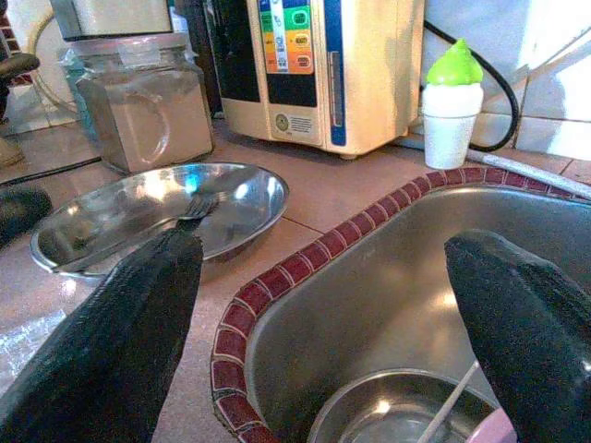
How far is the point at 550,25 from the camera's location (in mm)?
347

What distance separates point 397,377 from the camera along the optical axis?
0.994 feet

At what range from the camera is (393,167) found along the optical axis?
1.253ft

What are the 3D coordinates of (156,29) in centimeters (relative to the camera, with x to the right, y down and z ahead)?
(-14.7, -19.9, 38.8)

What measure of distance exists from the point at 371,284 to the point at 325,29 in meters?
0.230

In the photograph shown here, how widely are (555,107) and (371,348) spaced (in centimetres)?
30.0

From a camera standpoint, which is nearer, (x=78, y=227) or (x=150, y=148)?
(x=78, y=227)

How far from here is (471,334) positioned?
0.086m

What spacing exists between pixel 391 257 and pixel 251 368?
17.6cm

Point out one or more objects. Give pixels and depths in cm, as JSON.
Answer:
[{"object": "small steel bowl", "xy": [388, 415], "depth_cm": 28.2}]

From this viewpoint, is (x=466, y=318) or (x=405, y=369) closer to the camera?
(x=466, y=318)

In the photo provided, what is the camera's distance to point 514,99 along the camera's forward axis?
1.192 feet

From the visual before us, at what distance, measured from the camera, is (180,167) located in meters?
0.343

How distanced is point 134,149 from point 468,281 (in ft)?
1.252

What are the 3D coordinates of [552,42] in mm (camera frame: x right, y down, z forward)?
(246, -167, 351)

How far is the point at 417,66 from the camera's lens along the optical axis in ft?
1.375

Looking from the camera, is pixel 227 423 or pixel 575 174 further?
pixel 575 174

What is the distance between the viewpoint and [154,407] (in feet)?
0.229
